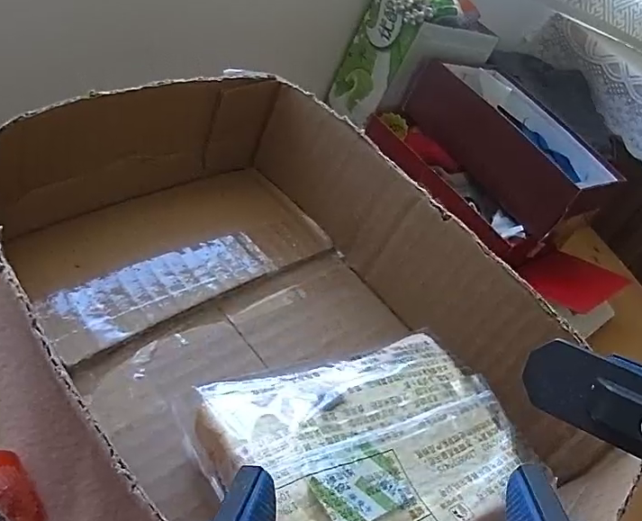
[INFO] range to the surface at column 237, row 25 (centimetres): 73
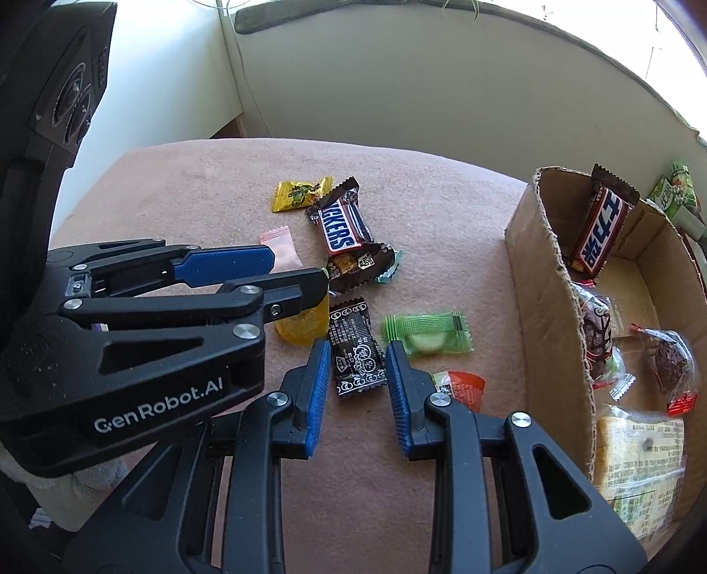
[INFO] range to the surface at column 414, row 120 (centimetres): 54
